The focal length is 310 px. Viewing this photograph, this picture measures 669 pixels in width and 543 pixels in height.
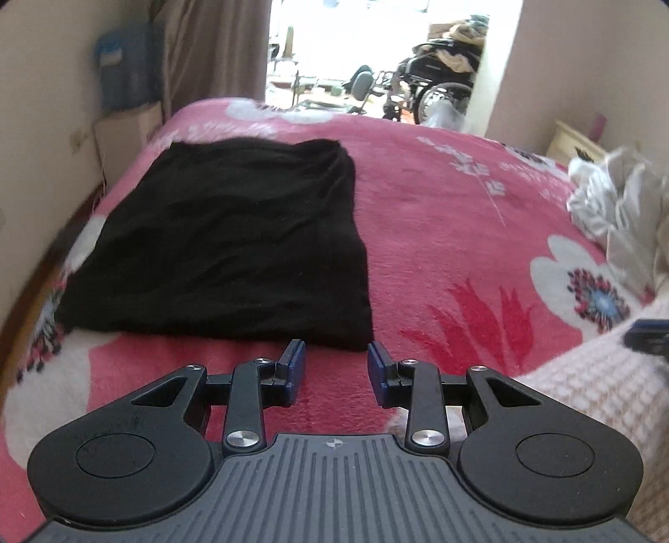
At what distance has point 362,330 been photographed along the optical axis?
19.5cm

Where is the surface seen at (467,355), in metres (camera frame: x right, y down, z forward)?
(0.093, 0.055, 0.202)

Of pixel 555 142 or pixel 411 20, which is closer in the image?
pixel 555 142

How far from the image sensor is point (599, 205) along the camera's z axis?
399 millimetres

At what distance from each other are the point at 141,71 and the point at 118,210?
1101 mm

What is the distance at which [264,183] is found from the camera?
11.02 inches

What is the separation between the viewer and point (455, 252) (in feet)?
0.934

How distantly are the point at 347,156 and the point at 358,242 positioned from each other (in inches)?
5.68

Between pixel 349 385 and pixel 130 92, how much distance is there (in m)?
1.302

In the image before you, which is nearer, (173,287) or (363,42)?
(173,287)

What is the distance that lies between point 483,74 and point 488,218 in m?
1.561

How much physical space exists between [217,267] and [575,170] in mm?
706

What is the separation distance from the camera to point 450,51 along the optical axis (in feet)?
4.574

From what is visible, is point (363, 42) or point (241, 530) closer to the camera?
point (241, 530)

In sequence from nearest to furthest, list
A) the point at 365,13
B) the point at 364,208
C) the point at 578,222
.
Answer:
the point at 364,208 < the point at 578,222 < the point at 365,13

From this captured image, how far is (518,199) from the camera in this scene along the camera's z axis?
1.324ft

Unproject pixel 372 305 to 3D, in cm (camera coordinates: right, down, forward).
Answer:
(2.6, 2.1, 22.1)

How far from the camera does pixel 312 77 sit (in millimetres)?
2300

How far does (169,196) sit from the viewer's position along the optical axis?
24.8cm

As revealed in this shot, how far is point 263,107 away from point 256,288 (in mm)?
419

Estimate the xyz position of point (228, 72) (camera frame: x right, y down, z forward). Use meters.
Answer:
(-0.445, -0.852, 1.050)

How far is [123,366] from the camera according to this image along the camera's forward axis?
0.151 m

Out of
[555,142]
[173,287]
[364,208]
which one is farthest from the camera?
[555,142]
